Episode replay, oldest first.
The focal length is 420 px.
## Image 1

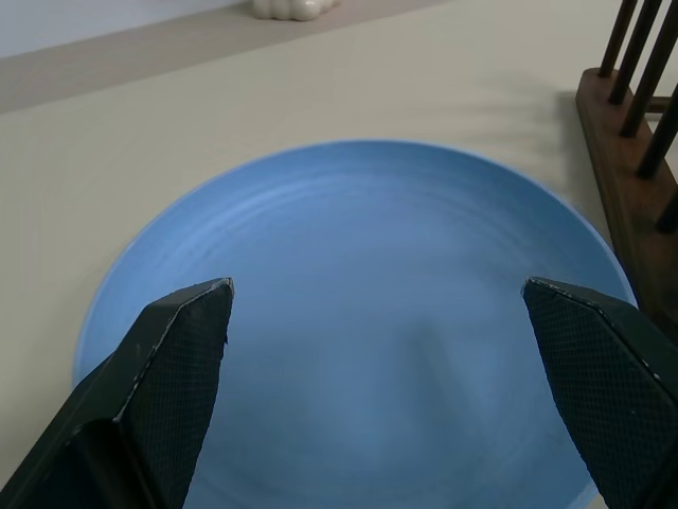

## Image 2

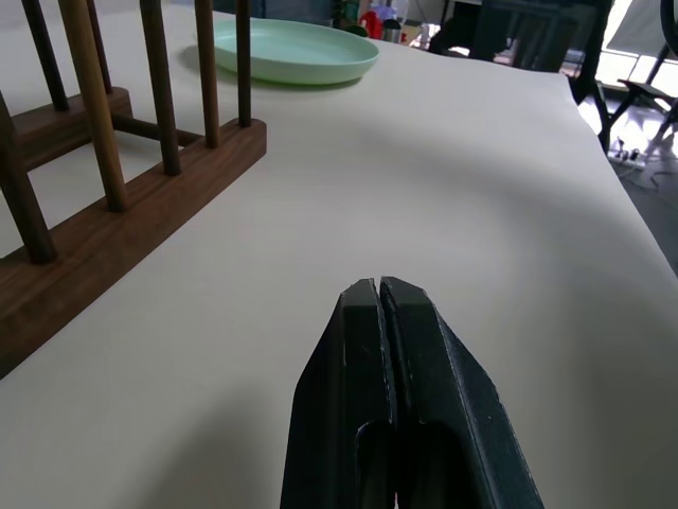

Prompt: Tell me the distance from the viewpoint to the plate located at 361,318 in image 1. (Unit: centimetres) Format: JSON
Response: {"value_cm": 16.3}

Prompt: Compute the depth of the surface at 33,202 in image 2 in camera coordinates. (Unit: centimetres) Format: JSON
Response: {"value_cm": 14.1}

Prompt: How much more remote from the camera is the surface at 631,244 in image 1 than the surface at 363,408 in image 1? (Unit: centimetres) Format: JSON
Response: {"value_cm": 2.8}

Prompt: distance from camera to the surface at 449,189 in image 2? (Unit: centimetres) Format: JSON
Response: {"value_cm": 27.3}

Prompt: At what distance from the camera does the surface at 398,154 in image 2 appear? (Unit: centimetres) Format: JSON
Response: {"value_cm": 30.6}

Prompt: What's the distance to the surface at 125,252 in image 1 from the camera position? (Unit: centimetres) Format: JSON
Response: {"value_cm": 17.5}

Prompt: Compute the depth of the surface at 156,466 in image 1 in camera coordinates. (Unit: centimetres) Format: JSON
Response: {"value_cm": 6.2}

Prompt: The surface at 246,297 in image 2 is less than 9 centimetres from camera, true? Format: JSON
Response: {"value": false}

